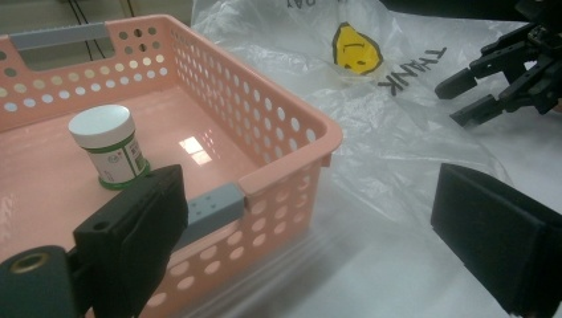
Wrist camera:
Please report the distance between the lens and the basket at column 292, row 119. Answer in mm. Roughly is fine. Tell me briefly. I'd say 180mm.
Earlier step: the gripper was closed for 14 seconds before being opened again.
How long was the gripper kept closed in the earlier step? The gripper was kept closed for 14 seconds.
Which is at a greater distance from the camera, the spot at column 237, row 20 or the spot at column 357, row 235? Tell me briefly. The spot at column 237, row 20 sits farther back.
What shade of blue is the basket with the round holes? It isn't blue; it's pink.
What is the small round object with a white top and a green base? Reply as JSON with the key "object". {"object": "jar"}
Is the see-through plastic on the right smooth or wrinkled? The see-through plastic is wrinkled.
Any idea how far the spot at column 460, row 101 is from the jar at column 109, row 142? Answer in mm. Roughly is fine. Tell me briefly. My estimate is 367mm.
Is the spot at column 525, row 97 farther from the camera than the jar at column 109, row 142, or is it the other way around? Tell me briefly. Probably the spot at column 525, row 97.
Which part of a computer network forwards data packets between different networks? A router
